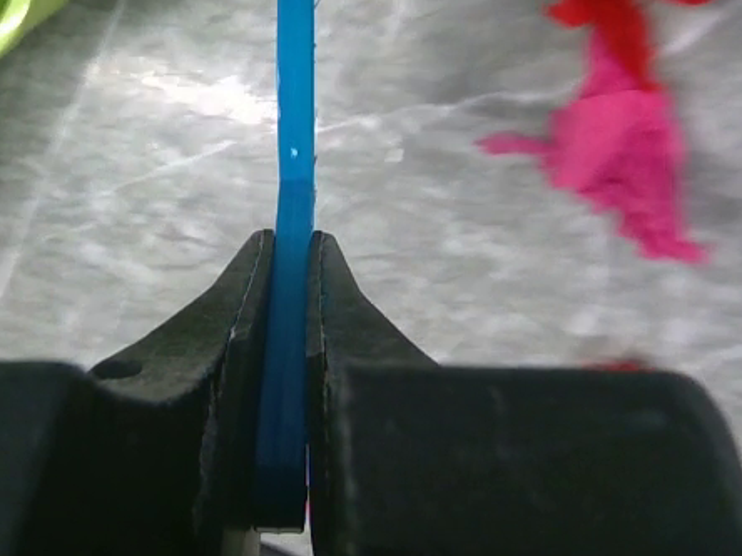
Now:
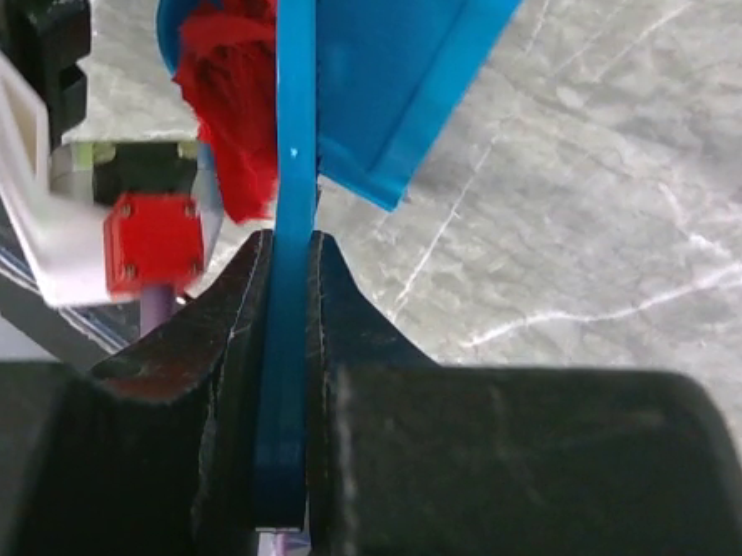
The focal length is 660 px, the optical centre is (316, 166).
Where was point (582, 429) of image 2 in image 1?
on the gripper
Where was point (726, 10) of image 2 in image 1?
[336, 217]
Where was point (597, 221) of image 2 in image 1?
hidden
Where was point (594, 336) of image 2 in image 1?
hidden
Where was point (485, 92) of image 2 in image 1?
hidden
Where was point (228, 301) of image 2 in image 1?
on the gripper
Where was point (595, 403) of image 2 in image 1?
on the gripper
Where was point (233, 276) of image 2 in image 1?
on the gripper
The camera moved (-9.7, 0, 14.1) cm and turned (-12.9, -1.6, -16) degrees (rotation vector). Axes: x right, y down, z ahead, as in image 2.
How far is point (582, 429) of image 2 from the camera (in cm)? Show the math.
Match in image 1: it moves with the camera, so can't triangulate
Depth by eye ≈ 3.1 cm
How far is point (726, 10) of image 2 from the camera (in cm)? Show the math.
Match in image 1: (336, 217)
Lens distortion: small
With the camera's turn undone = (336, 217) rotated by (12.9, 1.6, 16) degrees = (360, 76)
Shift in x = 360 − 726 = -366 px
Pixels from centre = 360 − 316 = 44 px
Depth = (focal length × move right − pixels from centre × move ahead) ÷ shift = (660 × (-9.7) − 44 × 14.1) ÷ (-366) = (-6402 − 620.4) ÷ (-366) = -7022.4 ÷ (-366) = 19.2 cm
